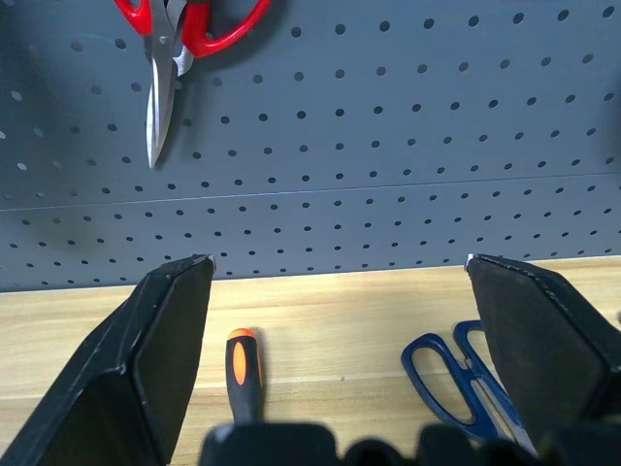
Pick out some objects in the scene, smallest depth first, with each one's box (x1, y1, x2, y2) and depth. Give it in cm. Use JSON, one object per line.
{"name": "red handled scissors", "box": [114, 0, 272, 168], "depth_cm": 17.7}
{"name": "gray metal pegboard", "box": [0, 0, 621, 244], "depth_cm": 23.0}
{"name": "blue handled scissors", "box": [401, 320, 535, 452], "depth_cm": 25.8}
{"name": "black and orange screwdriver", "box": [225, 328, 264, 424], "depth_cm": 26.0}
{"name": "gray metal pegboard", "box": [0, 175, 621, 290], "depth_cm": 31.0}

